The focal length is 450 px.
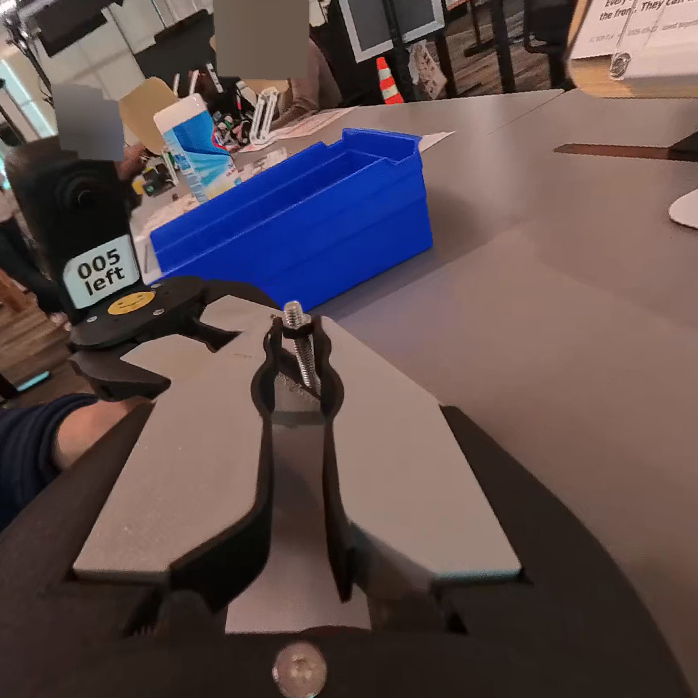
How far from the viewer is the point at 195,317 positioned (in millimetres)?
207

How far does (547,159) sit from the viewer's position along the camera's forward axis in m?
0.527

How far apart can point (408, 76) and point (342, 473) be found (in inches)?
54.89

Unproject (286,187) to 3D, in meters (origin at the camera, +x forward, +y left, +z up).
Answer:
(0.568, 0.085, 0.204)

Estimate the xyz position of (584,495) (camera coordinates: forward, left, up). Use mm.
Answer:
(214, -103, -66)

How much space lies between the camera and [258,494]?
7.3 centimetres

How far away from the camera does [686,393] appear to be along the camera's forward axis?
240 mm

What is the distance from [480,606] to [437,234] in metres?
0.450

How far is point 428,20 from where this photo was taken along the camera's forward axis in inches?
46.92

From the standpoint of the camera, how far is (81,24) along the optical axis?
1.262 metres

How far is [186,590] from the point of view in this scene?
6.1 centimetres

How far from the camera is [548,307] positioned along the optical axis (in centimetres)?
32.7

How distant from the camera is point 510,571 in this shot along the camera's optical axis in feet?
0.218

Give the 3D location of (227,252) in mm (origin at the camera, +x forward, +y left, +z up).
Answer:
(379, 108, 83)

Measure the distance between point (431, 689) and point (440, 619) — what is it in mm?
12
